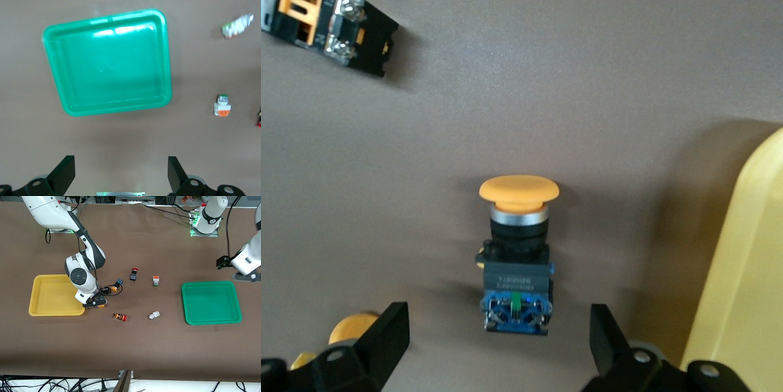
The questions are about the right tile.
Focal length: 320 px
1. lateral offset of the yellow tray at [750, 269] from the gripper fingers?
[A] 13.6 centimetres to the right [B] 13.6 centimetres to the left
[A]
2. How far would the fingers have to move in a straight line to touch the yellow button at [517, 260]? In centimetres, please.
3.0 centimetres
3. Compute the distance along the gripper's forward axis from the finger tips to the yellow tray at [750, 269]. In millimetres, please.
9 millimetres
